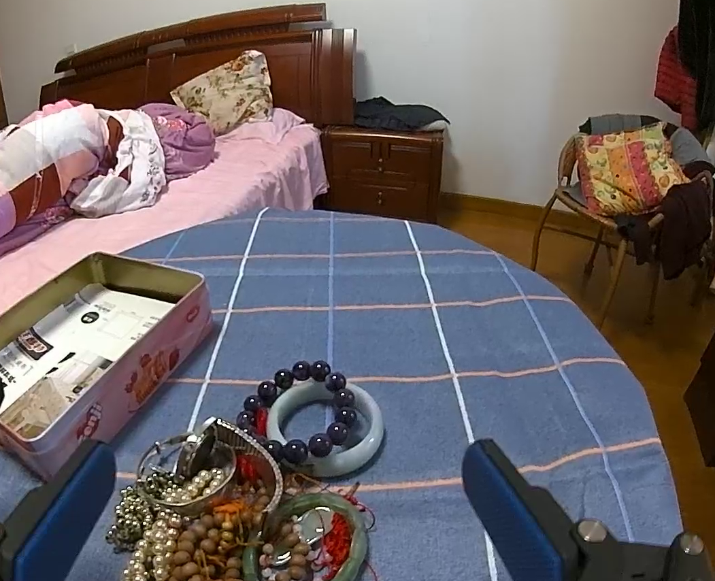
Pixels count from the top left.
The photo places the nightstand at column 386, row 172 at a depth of 69.5 inches.
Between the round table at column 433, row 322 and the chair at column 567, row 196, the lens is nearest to the round table.
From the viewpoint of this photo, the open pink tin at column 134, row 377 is 9.7 inches away.
